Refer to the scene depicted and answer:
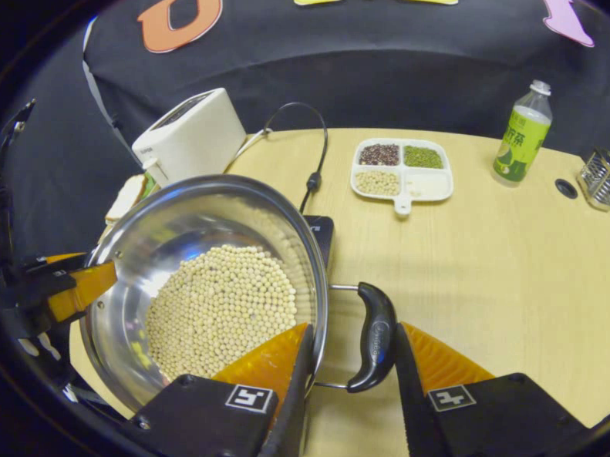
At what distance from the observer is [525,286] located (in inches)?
8.39

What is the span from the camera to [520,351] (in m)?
0.168

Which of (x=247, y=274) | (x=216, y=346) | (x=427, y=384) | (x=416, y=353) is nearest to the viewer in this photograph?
(x=427, y=384)

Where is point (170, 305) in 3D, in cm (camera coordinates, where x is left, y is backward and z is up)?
(15.2, -23.1, -9.2)

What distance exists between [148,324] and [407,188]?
1.324 ft

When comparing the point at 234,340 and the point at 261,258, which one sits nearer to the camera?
the point at 234,340

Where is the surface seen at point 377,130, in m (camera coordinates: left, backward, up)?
(-0.145, -0.469, 0.237)

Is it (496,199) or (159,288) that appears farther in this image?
(496,199)

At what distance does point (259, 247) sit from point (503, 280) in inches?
11.63

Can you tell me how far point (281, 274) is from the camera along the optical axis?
224 mm

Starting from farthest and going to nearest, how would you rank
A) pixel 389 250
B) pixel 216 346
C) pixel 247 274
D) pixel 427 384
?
pixel 389 250, pixel 247 274, pixel 216 346, pixel 427 384

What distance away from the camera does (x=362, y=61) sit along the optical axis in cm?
42.4

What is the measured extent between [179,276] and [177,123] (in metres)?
0.264

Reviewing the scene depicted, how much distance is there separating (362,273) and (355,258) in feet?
0.083

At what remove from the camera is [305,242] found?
0.539 feet

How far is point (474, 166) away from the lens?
0.358 meters

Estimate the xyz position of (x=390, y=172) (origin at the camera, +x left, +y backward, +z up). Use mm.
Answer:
(-134, -369, 103)

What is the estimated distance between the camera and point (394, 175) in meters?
0.363

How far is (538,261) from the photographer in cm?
22.4

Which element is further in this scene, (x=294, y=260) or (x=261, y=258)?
(x=261, y=258)

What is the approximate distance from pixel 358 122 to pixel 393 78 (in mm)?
161

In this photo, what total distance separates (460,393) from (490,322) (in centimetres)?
22.9

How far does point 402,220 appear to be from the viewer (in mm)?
325
